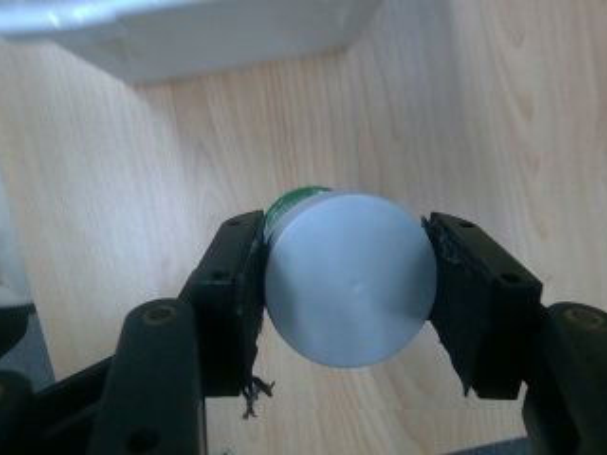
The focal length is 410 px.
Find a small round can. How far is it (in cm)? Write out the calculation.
Position in the image: (346, 279)
Endpoints: (264, 277), (437, 277)
Size in the image = 437 - 264 = 173 px
Actual size ~ 3.8 cm
Depth = focal length * actual size / size in the image = 410 * 3.8 / 173 = 9.0 cm
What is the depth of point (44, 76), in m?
0.254
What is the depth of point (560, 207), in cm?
29.1
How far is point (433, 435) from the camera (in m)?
0.303
